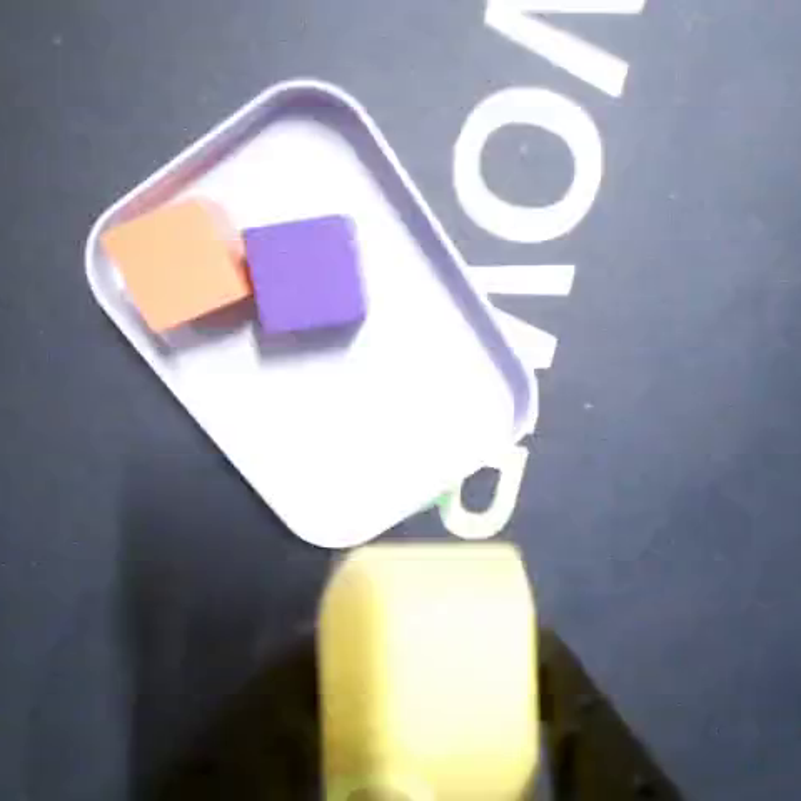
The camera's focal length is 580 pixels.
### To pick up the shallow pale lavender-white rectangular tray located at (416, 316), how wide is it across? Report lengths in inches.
roughly 4.5 in

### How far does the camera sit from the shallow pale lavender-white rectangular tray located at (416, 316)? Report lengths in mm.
roughly 169 mm

